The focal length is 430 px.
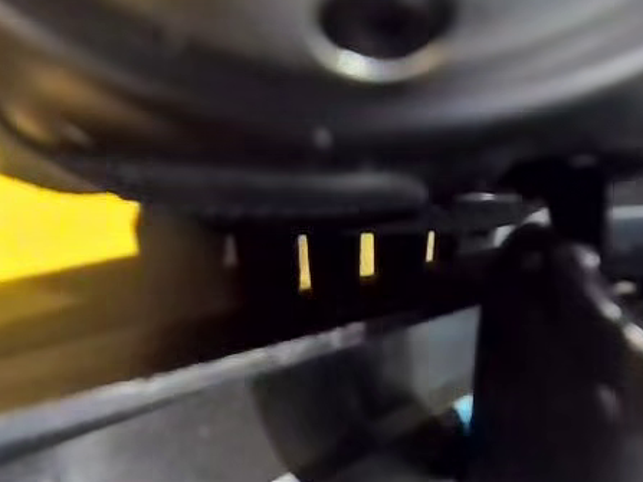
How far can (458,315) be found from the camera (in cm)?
8.1

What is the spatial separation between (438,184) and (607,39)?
0.80 inches

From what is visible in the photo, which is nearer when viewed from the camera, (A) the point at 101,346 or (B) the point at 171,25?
(B) the point at 171,25

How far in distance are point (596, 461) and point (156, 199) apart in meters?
0.061

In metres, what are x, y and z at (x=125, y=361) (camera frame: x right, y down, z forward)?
(-0.027, 0.017, 0.060)

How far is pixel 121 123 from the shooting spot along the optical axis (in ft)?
0.155

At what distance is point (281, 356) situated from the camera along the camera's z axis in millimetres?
64

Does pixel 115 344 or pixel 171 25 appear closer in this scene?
pixel 171 25

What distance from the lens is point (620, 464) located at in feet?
0.135

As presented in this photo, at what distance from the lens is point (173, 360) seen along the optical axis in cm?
6.2

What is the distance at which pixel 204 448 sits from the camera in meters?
0.066

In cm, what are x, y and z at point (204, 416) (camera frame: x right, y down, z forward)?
(-1.8, 2.8, 6.6)

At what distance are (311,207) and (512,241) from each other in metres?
0.028

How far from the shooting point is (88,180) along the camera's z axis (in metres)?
0.056

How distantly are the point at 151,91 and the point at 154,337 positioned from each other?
37 millimetres

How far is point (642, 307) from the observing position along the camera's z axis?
0.143 feet

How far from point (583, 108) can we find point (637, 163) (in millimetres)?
12

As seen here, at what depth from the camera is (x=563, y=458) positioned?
0.048 m

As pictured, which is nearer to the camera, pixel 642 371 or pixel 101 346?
pixel 642 371

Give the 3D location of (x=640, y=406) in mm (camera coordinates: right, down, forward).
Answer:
(32, 16, 39)

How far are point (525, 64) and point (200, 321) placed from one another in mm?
57
